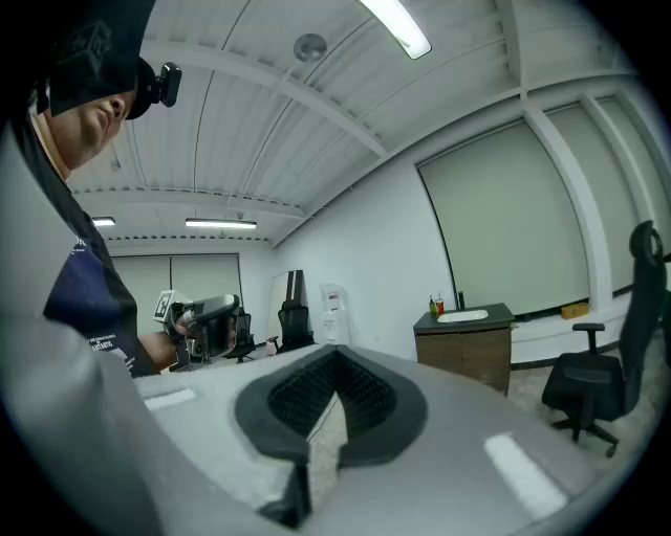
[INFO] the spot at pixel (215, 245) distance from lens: 9.7 feet
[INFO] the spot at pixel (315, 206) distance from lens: 8.4 feet
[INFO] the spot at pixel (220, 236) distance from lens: 9.7 feet
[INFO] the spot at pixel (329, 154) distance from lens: 5.5 feet
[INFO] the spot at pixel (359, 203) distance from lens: 7.0 feet
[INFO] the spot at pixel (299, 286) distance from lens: 9.8 feet
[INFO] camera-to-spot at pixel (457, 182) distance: 4.5 feet
